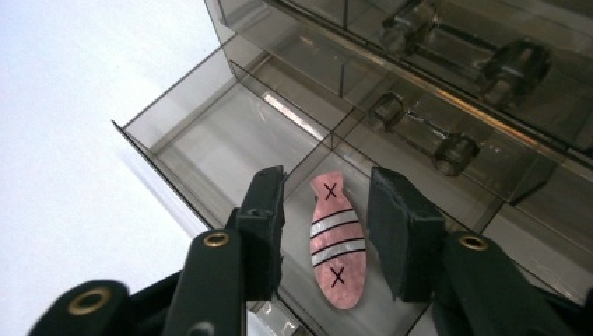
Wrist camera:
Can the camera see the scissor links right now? no
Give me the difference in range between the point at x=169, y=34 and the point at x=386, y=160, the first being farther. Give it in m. 0.059 m, approximately.
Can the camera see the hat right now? no
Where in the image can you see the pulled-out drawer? x=183, y=143
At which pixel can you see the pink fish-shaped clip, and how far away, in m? x=337, y=245, 0.112 m
